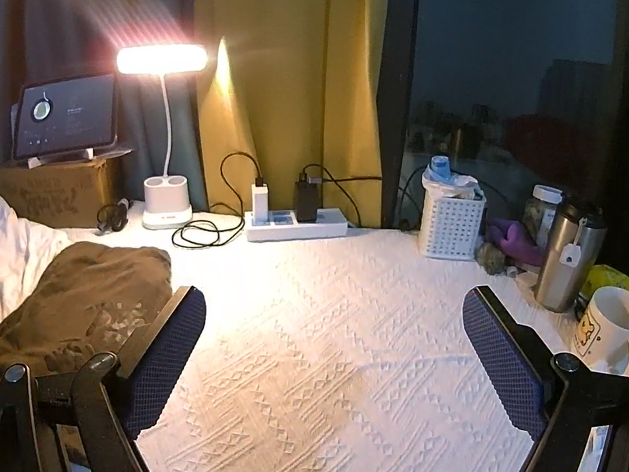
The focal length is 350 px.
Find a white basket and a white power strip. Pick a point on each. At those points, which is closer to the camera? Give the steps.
White basket: pixel (450, 222), depth ≈ 55.3 cm
White power strip: pixel (282, 227), depth ≈ 61.0 cm
Compare the depths: 55.3 < 61.0
Answer: white basket
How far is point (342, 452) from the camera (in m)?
0.256
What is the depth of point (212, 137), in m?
0.612
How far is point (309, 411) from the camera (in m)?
0.299
